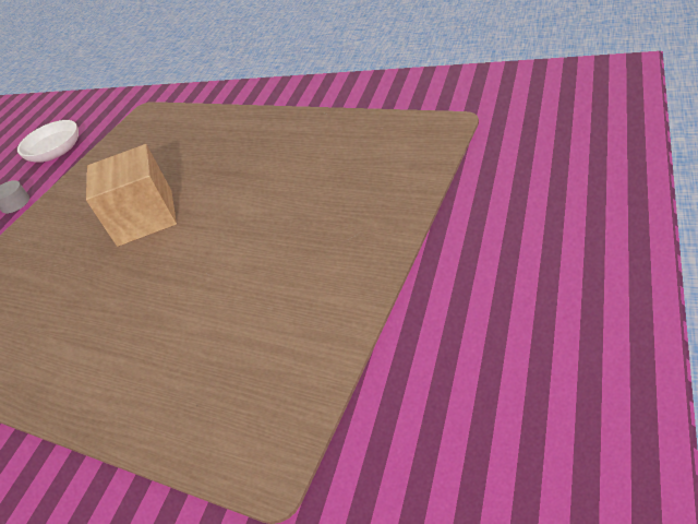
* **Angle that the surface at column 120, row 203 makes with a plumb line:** 0 deg
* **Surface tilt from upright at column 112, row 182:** 89 deg
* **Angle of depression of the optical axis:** 43 deg
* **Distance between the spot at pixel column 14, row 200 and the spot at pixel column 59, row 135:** 11.8 centimetres
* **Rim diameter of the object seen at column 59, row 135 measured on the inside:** 6.0 centimetres
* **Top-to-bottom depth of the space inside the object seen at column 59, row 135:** 1.0 centimetres
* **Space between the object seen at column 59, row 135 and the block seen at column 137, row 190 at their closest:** 14.8 centimetres
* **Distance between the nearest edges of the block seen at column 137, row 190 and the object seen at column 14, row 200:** 11.5 centimetres
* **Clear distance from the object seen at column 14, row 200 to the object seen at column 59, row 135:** 4.5 centimetres
